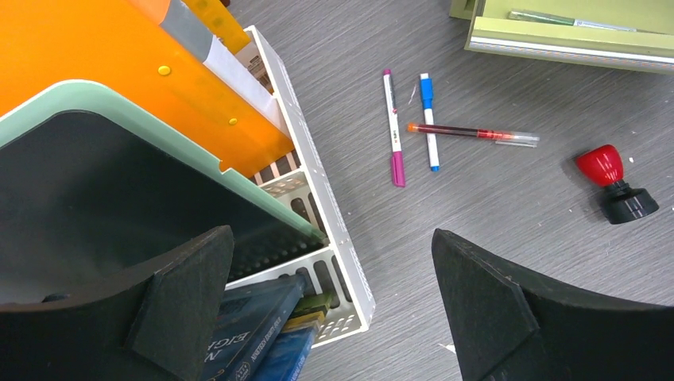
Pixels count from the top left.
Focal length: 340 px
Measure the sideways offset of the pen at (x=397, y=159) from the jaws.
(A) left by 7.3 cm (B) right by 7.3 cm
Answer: (B) right by 7.3 cm
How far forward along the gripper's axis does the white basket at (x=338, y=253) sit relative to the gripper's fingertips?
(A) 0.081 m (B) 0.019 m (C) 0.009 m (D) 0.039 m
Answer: (A) 0.081 m
